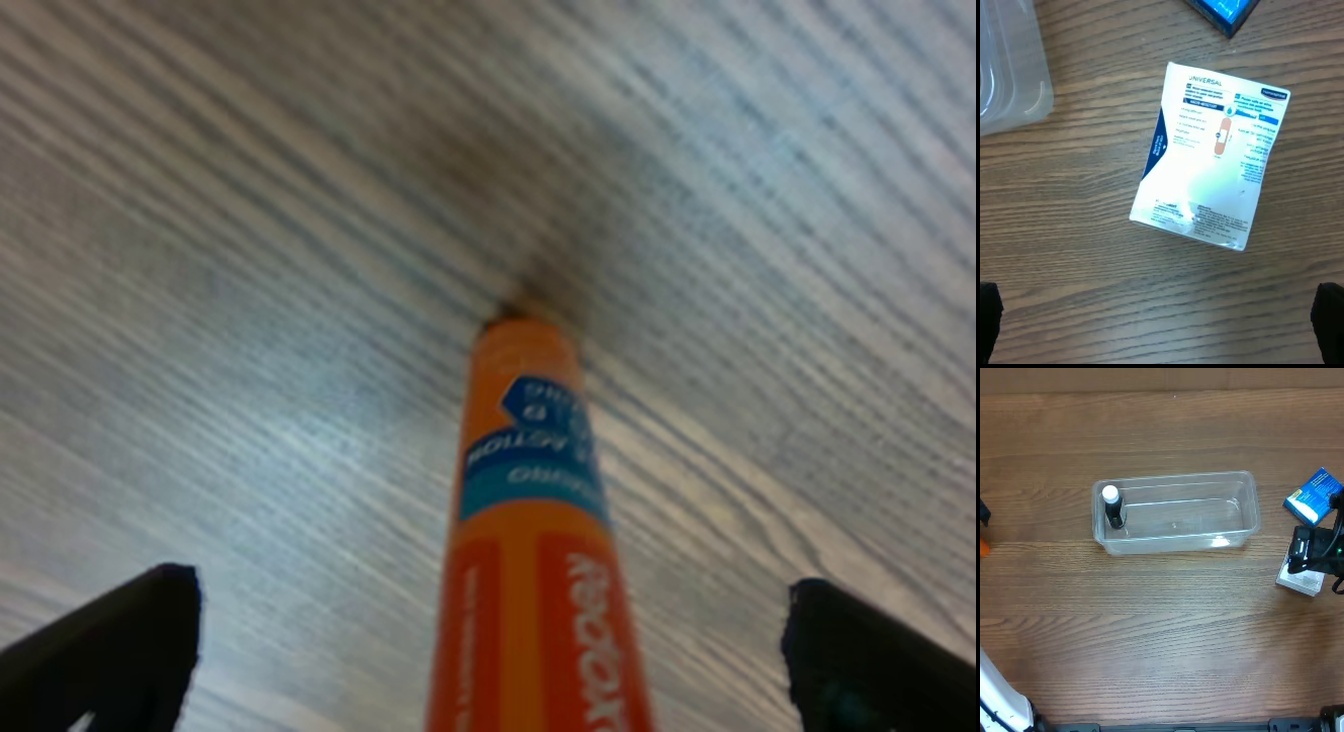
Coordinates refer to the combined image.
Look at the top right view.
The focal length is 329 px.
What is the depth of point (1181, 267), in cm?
26.2
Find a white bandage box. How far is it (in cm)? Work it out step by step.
Pixel: (1211, 151)
Edge pixels: (1188, 236), (1230, 76)
Apparent size = √((1230 − 1188)² + (236 − 76)²) = 165 px
Physical size ≈ 10.6 cm
Depth = focal length × physical size / apparent size = 329 × 10.6 / 165 = 21.1 cm
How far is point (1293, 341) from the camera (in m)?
0.256
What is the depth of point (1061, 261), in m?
0.276
